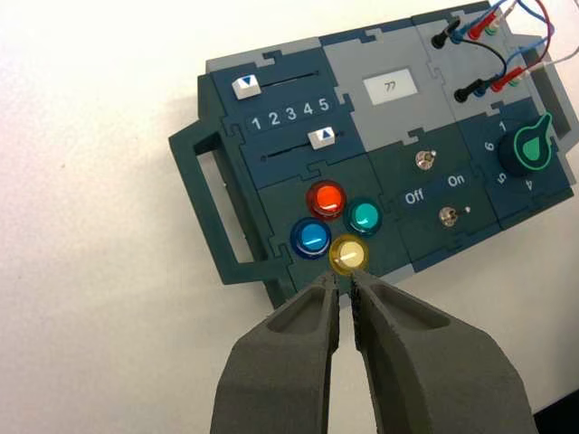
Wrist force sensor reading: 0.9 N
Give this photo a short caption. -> Robot gripper above a control panel
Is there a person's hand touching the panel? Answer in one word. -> No
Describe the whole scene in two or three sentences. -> A dark control panel with a handle lies at an angle on a pale surface. It has sliders, four colored round buttons, toggle switches, a green dial, a small display and several plugged-in wires. Two dark gripper fingers reach in from the bottom of the view.
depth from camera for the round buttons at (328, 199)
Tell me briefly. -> Estimated at 30.8 cm.
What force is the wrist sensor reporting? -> The wrist sensor is reporting a force of 0.9 N.
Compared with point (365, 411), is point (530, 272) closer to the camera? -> no
